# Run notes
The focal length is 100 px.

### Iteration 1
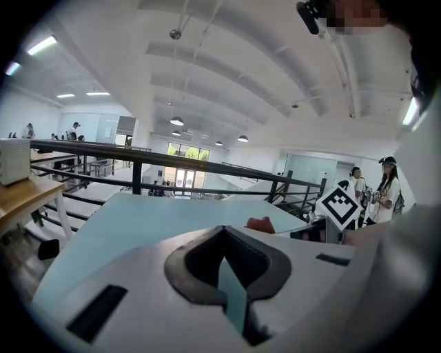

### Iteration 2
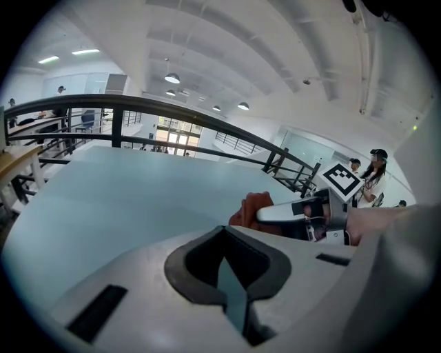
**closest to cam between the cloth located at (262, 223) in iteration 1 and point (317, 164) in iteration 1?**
the cloth located at (262, 223) in iteration 1

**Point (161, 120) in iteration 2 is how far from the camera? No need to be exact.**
5.6 m

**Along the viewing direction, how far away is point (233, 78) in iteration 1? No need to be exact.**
2.6 m

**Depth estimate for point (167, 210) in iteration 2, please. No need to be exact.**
0.2 m

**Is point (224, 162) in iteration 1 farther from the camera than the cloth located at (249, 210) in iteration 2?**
yep

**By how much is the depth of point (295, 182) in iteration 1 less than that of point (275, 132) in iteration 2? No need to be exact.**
3.0 m

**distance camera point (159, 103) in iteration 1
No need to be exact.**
4.2 m

